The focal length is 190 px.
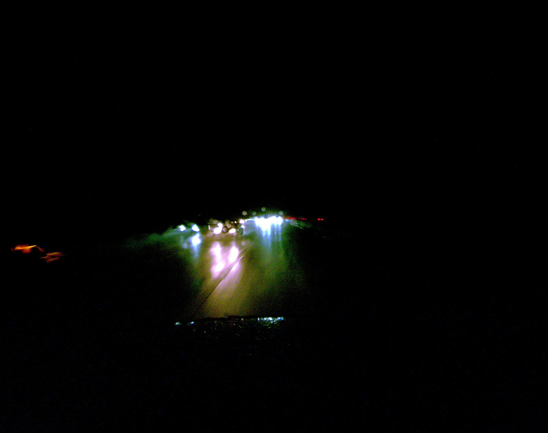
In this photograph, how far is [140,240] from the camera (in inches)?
636

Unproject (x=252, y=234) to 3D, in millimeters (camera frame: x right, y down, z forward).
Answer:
(-2191, 1534, 18518)

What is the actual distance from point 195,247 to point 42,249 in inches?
257

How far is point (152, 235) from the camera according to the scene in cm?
2201

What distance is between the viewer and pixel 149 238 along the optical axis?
58.2ft

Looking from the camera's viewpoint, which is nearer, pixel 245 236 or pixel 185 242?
pixel 185 242

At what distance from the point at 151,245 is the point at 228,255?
281 inches

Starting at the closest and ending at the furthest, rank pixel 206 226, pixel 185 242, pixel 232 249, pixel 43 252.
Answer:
1. pixel 43 252
2. pixel 232 249
3. pixel 185 242
4. pixel 206 226

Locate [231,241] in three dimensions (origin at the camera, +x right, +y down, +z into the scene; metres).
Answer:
(-3.15, 1.67, 13.88)

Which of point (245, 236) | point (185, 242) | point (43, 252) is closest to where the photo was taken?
point (43, 252)

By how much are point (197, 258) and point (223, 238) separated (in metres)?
5.92

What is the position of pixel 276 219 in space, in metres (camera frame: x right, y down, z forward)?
(0.46, 0.19, 73.41)

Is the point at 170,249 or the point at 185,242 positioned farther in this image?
the point at 185,242

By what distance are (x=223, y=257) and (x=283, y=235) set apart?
8.85 metres

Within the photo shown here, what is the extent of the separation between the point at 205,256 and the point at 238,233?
6.33 metres

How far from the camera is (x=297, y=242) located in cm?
1213

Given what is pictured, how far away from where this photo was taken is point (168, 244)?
1356cm

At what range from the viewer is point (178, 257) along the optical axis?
8587 millimetres

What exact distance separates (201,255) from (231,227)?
563 cm

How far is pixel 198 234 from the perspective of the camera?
829 inches

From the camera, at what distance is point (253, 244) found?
12327 mm

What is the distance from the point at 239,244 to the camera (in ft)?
39.3
